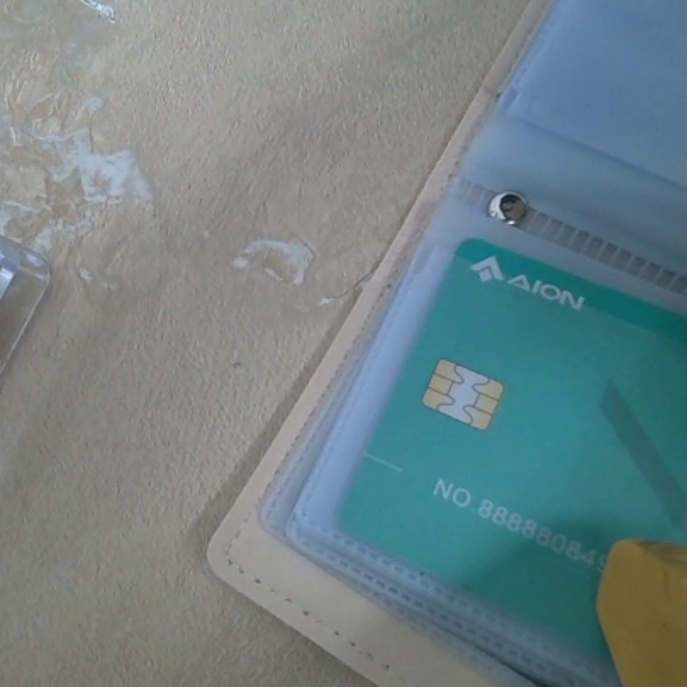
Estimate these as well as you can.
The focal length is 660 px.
Which of the image's two halves, right or left, should you print if you want the small metal rivet at <508, 204> out of the print? Answer: left
Would a sideways shift to the camera's left take the gripper toward or away from the teal card at <540, 423>? Answer: away from
Pushing a blind up over this picture from the bottom, which disappears first: the teal card at <540, 423> or the small metal rivet at <508, 204>? Answer: the teal card
